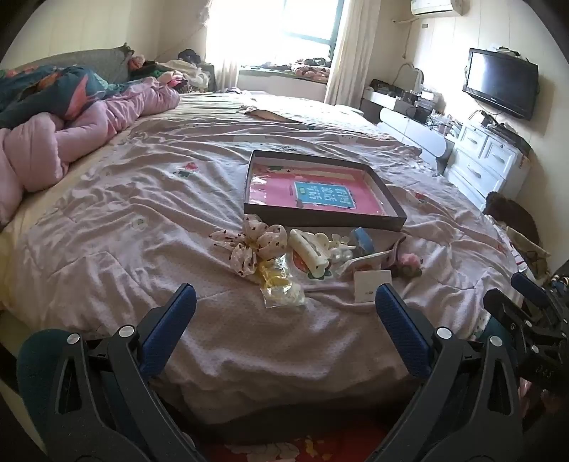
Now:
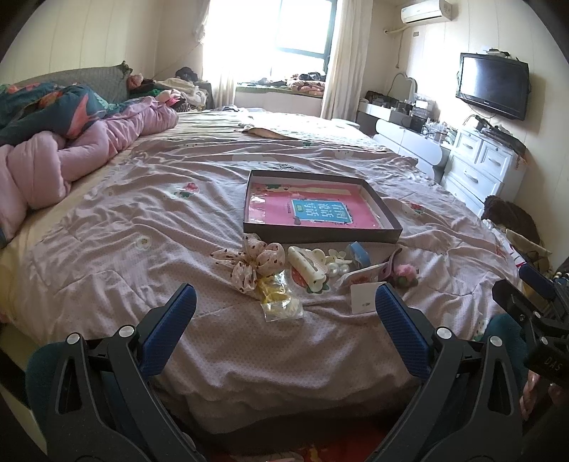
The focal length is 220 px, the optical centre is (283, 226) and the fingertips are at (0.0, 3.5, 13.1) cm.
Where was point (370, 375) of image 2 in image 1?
[371, 367]
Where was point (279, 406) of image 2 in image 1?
[278, 396]
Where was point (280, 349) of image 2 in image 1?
[279, 337]
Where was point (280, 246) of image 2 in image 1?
[282, 229]
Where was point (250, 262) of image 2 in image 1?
[250, 244]
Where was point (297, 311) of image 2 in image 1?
[298, 297]
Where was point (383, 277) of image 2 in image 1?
[386, 265]
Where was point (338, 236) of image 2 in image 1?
[342, 220]
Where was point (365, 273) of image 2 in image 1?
[368, 261]
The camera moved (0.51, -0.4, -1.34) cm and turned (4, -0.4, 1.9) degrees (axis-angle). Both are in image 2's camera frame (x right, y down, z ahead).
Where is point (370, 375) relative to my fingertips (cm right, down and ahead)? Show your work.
Match in image 1: (371, 367)
Lens distortion: large, but it has little effect on this depth
Corrected for the turn = (371, 367) rotated by (-4, 0.4, -1.9) degrees = (382, 387)
Shift in x = 382 − 370 = 12 px
Pixels from centre = 382 − 283 = 99 px
Depth = (focal length × move right − pixels from centre × move ahead) / shift = (220 × 0.51 − 99 × (-1.34)) / 12 = (112.2 − (-132.66)) / 12 = 244.86 / 12 = 20.4 cm
Right of the camera ≈ 10.5 cm
Down from the camera ≈ 17.9 cm
From the fingertips = (right, down, depth) − fingertips = (10.5, 17.9, 20.4) − (0.0, 3.5, 13.1) = (10.5, 14.4, 7.3) cm
If I closed now, would that point be between the fingertips? no
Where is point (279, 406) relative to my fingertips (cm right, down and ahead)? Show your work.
Match in image 1: (278, 396)
Lens distortion: too large to triangulate
Estimated depth ≈ 19.0 cm
Right of the camera ≈ -0.5 cm
Down from the camera ≈ 20.7 cm
From the fingertips = (right, down, depth) − fingertips = (-0.5, 20.7, 19.0) − (0.0, 3.5, 13.1) = (-0.5, 17.2, 5.9) cm
If I closed now, would that point be between the fingertips? no
